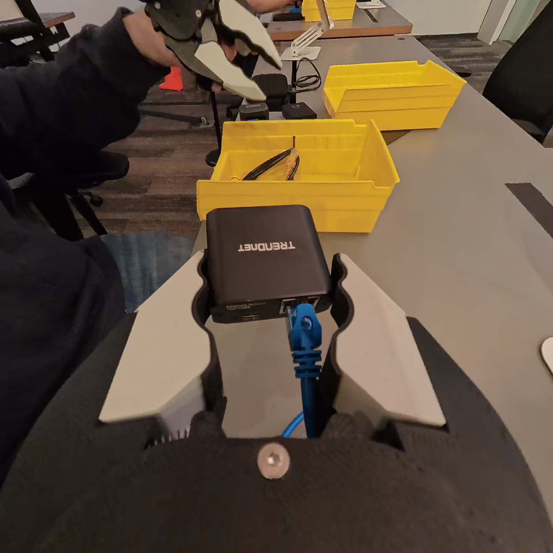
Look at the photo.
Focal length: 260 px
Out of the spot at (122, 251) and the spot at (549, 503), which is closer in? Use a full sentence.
Measured from the camera, the closer of the spot at (122, 251) and the spot at (549, 503) is the spot at (549, 503).
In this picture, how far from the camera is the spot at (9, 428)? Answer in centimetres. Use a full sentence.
From where the picture was taken, the spot at (9, 428) is about 23.1 centimeters away.
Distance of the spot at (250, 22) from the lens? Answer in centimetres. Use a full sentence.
The distance from the camera to the spot at (250, 22) is 31.2 centimeters.
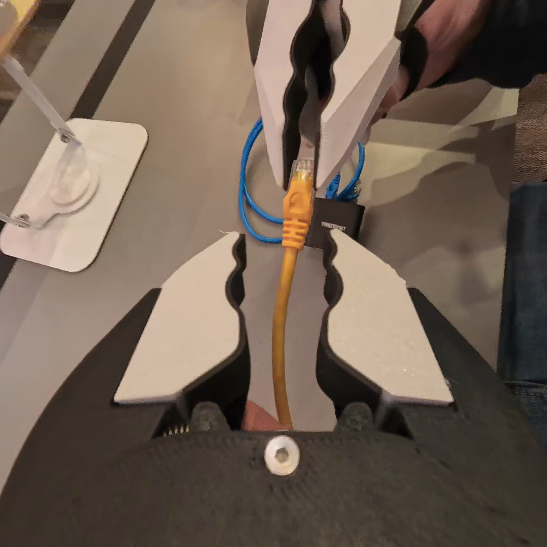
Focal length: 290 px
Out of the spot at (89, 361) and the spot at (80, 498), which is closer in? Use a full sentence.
Measured from the camera, the closer of the spot at (89, 361) and the spot at (80, 498) is the spot at (80, 498).
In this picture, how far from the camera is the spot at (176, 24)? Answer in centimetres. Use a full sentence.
From where the picture was taken, the spot at (176, 24) is about 45.6 centimeters away.
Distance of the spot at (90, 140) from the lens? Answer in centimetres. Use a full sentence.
The distance from the camera to the spot at (90, 140) is 42.5 centimeters.
